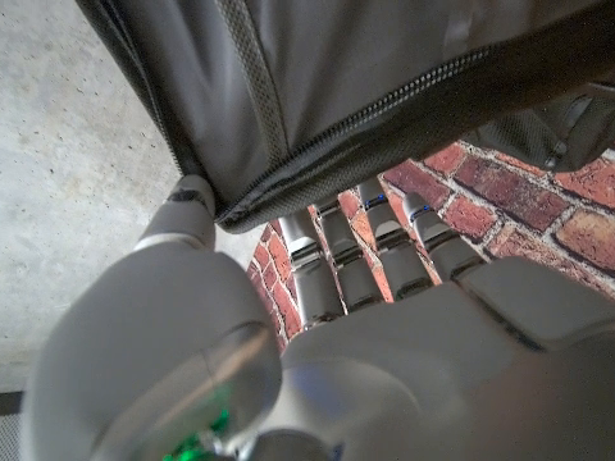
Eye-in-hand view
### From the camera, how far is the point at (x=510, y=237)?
About 43.6 cm

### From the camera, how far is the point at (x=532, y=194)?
About 43.2 cm

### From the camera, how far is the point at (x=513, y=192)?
About 45.2 cm

